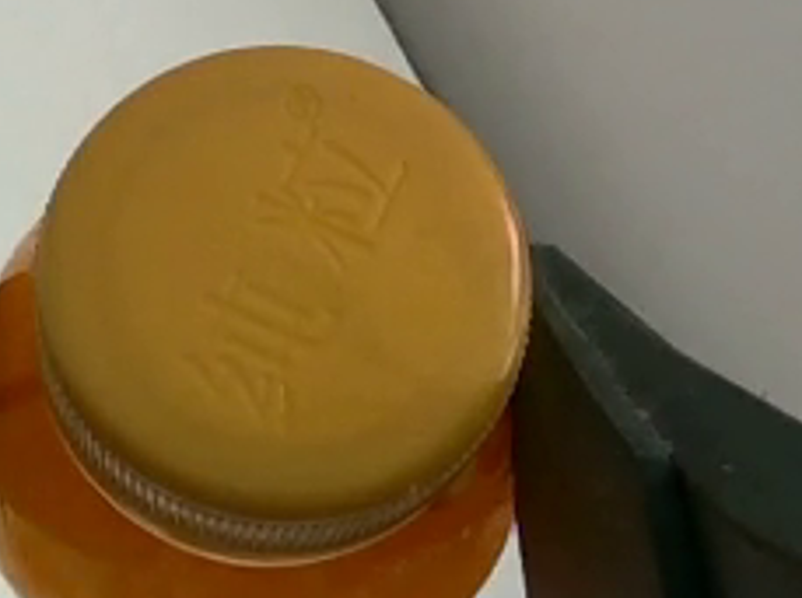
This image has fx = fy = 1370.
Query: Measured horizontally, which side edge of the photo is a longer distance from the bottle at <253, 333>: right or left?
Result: right
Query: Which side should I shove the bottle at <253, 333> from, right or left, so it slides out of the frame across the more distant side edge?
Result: left
